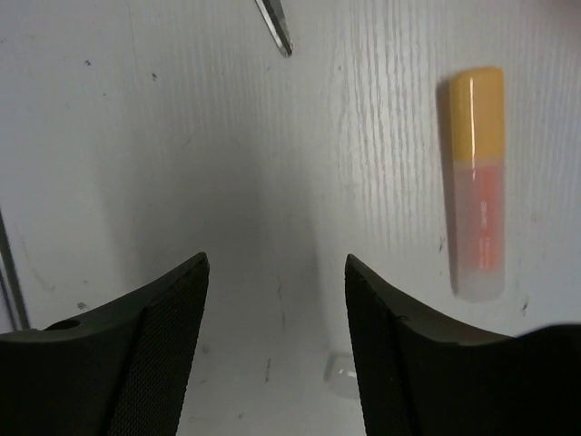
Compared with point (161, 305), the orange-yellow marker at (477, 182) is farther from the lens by 3 in.
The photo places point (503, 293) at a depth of 8 in.
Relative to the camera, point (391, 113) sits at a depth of 7 in.
